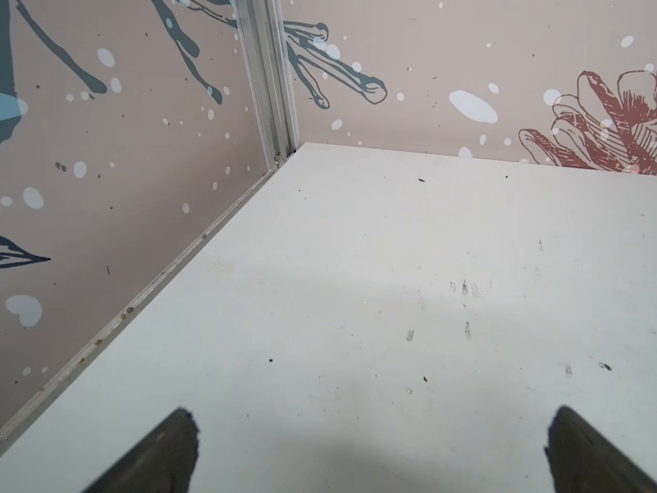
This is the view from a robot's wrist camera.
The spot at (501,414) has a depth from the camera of 20 cm.
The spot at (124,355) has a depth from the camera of 27 cm.
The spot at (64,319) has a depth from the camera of 32 cm.
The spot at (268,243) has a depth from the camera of 34 cm.
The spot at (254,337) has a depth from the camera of 26 cm.
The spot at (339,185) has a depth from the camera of 41 cm.
